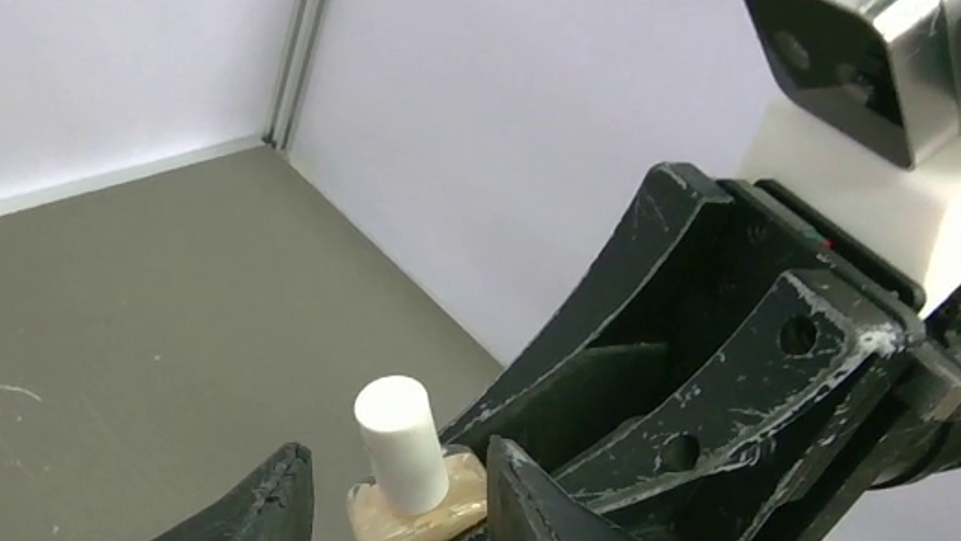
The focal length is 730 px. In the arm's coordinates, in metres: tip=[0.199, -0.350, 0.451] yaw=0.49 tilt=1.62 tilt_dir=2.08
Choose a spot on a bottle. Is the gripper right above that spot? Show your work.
Bottle: pixel (419, 515)
Spot straight below the gripper: (394, 460)
Gap right in the image ≈ 0.013 m
Gap up in the image ≈ 0.002 m
Image right, in the arm's axes = (cos(yaw), sin(yaw)) = (cos(0.49), sin(0.49)) = (0.882, 0.471)
Image up, in the arm's axes = (-sin(yaw), cos(yaw)) = (-0.471, 0.882)
Move = gap right × image right + gap up × image up = 0.013 × (0.882, 0.471) + 0.002 × (-0.471, 0.882) = (0.011, 0.008) m
Goal = tip + move = (0.199, -0.350) + (0.011, 0.008) = (0.210, -0.342) m
Distance to move = √(0.011² + 0.008²) = 0.014 m
Lined up (within 0.02 m)? 0.014 < 0.02, so yes
